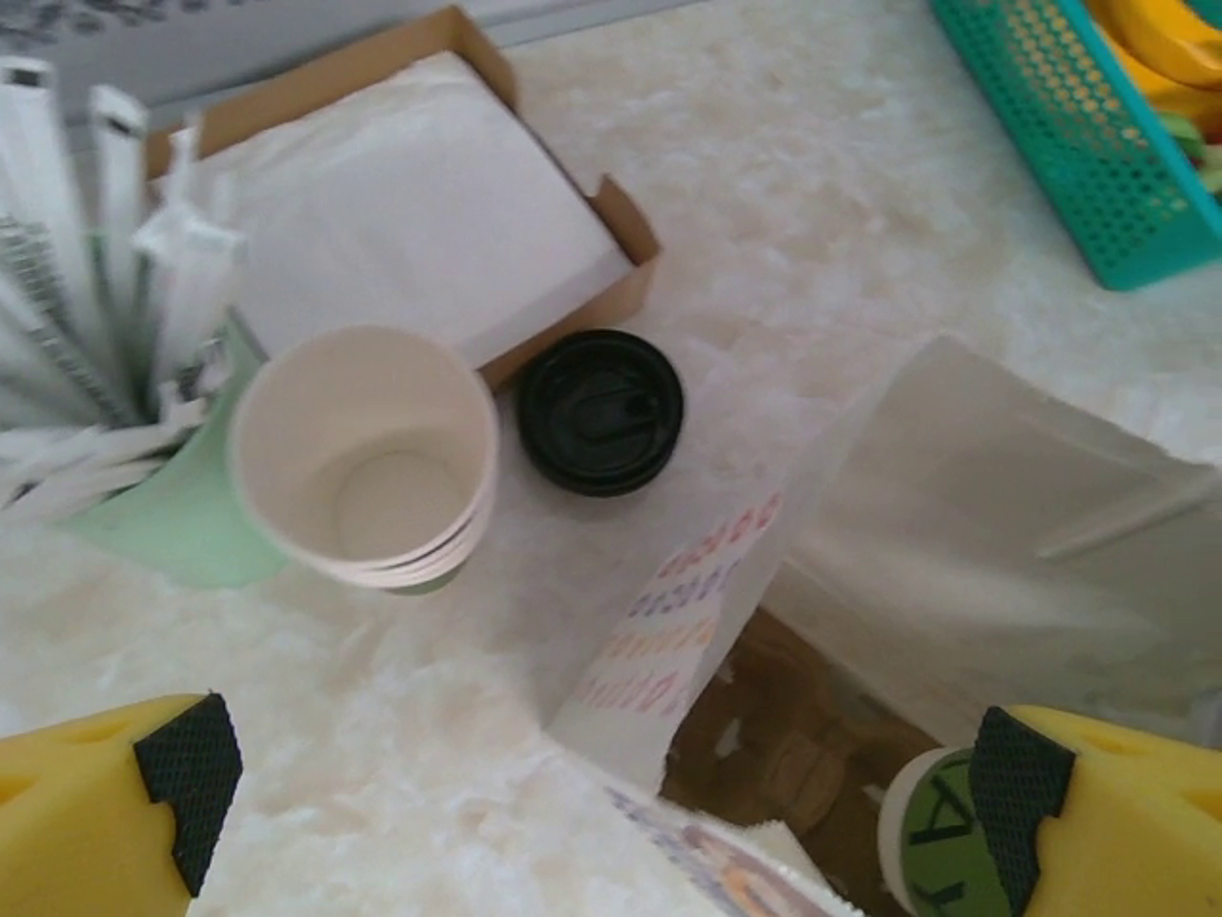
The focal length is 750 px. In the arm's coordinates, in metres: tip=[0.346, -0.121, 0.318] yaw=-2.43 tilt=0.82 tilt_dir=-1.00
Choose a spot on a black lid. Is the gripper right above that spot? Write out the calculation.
Black lid: pixel (600, 396)
Where the gripper would land: (513, 744)
Error right in the image ≈ 0.038 m
Error up in the image ≈ 0.182 m
Image right, in the arm's axes = (cos(yaw), sin(yaw)) = (cos(-2.43), sin(-2.43)) = (-0.757, -0.653)
Image up, in the arm's axes = (-sin(yaw), cos(yaw)) = (0.653, -0.757)
Move = error right * image right + error up * image up = 0.038 * (-0.757, -0.653) + 0.182 * (0.653, -0.757) = (0.090, -0.163) m
New position = tip + move = (0.346, -0.121) + (0.090, -0.163) = (0.436, -0.284) m
Length of the move = sqrt(0.090^2 + (-0.163)^2) = 0.186 m
Lined up (within 0.02 m)? 0.186 >= 0.02, so no
